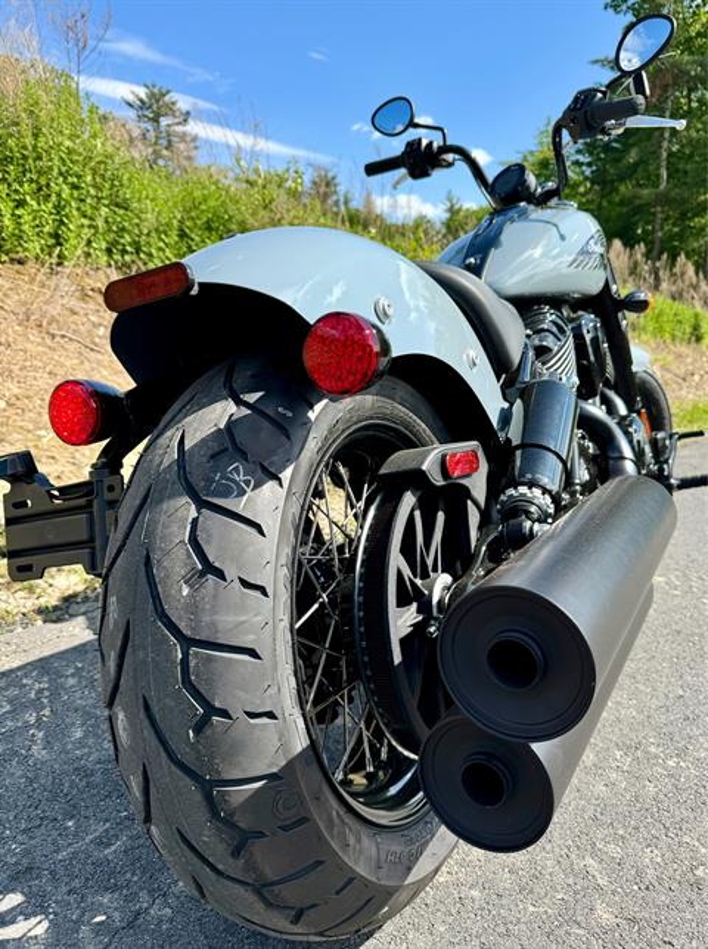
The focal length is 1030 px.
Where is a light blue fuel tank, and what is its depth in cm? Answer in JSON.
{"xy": [536, 253], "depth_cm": 172.1}
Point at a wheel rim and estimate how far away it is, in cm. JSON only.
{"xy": [334, 632], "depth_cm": 116.1}
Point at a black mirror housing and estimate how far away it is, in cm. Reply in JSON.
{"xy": [643, 42], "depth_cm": 175.7}
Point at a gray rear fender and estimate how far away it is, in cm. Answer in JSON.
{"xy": [319, 290], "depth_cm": 104.0}
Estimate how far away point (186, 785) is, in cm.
92.9
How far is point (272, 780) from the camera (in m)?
0.938
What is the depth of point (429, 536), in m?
1.243
